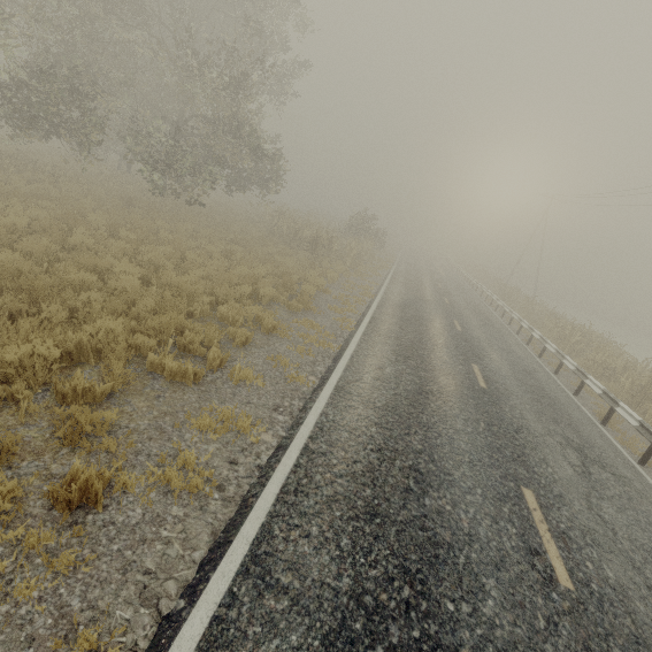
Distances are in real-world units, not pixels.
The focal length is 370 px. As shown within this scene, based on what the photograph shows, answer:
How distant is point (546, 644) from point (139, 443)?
16.0 feet

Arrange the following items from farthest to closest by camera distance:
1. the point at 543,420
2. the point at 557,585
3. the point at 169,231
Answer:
the point at 169,231 → the point at 543,420 → the point at 557,585

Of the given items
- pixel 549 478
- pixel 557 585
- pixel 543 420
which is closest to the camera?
pixel 557 585

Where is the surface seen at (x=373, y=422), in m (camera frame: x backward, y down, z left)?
(-6.59, 1.69, -0.82)

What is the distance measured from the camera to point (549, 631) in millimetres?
3934

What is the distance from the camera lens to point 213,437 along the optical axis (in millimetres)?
5120

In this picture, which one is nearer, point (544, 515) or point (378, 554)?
point (378, 554)

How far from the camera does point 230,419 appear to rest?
18.6 feet

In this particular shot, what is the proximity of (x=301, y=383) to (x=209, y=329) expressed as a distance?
86.2 inches

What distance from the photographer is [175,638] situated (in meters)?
2.86

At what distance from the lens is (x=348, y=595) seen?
358 centimetres

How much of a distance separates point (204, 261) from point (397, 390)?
327 inches

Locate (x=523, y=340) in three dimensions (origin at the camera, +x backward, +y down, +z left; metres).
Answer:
(-19.77, 0.75, -10.38)

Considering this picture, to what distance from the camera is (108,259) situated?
31.1 feet

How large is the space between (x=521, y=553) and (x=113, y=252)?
10.5 meters

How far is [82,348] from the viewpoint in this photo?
5.74m

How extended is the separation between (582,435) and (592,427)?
133 cm

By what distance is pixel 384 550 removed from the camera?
4176mm

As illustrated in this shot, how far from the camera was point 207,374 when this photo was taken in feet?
21.5

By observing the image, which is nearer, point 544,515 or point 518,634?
point 518,634

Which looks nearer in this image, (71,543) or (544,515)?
(71,543)

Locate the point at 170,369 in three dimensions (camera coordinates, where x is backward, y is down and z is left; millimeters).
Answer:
(-5958, 704, 2542)
